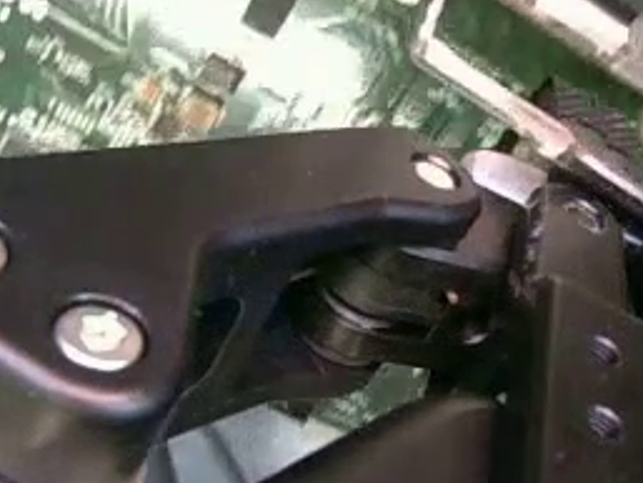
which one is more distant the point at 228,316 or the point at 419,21 The point at 419,21
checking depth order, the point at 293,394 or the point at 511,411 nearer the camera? The point at 511,411
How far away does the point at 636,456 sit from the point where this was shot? Roughly 0.081 m
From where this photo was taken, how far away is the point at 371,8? Roughly 0.183 m
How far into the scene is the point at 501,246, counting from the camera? Roughly 0.125 m
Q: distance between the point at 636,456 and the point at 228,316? Roughly 0.042 m
